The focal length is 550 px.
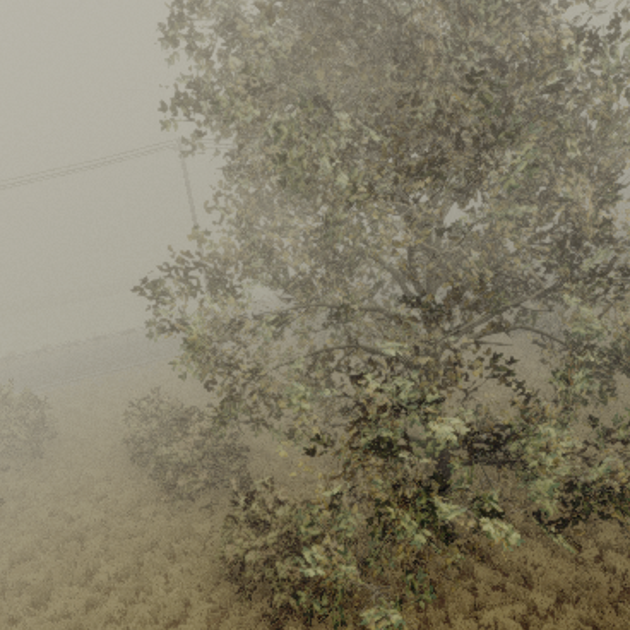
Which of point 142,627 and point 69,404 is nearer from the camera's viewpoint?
point 142,627

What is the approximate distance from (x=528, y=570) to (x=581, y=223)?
7.74 m

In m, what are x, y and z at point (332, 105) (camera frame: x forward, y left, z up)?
(9.83, -0.32, 3.71)

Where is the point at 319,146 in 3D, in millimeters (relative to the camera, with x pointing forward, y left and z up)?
(7562, -58, 2297)

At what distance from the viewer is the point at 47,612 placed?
1310cm

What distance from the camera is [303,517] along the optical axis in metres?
10.5

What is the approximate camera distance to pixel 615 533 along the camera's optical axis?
12843 mm

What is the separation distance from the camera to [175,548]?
1500cm

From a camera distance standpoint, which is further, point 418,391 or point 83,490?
point 83,490

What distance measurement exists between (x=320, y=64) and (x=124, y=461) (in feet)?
55.1

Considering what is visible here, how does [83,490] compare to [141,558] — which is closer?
[141,558]

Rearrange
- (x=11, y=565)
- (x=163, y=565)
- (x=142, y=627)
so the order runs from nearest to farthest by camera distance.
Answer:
(x=142, y=627) → (x=163, y=565) → (x=11, y=565)

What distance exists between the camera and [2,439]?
857 inches

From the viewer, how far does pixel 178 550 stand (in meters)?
15.0

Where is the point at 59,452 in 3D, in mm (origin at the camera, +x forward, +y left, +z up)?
(22379, 10487, -5667)

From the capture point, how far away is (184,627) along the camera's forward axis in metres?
12.1

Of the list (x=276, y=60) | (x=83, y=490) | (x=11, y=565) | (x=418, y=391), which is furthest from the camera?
(x=83, y=490)

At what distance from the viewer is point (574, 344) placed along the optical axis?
43.9 ft

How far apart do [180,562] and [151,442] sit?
17.1ft
